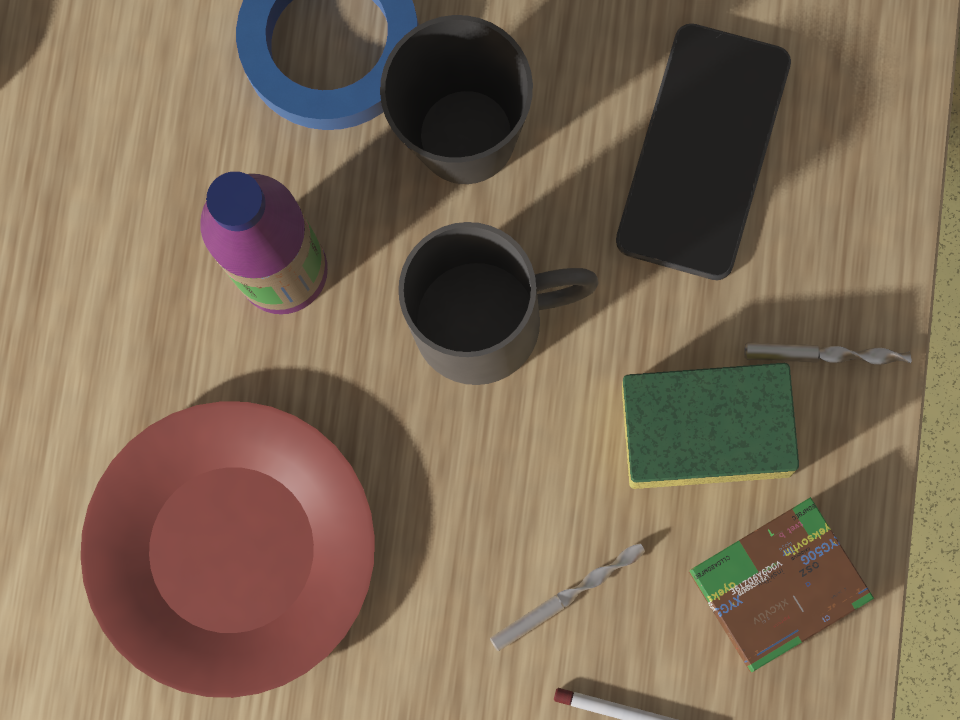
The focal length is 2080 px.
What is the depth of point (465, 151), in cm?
129.2
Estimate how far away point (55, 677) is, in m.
1.254
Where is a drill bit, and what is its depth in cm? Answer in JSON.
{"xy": [820, 353], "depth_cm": 125.5}
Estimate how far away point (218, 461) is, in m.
1.265
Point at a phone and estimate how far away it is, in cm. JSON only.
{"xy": [703, 151], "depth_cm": 128.0}
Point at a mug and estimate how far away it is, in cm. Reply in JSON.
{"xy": [479, 301], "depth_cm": 127.5}
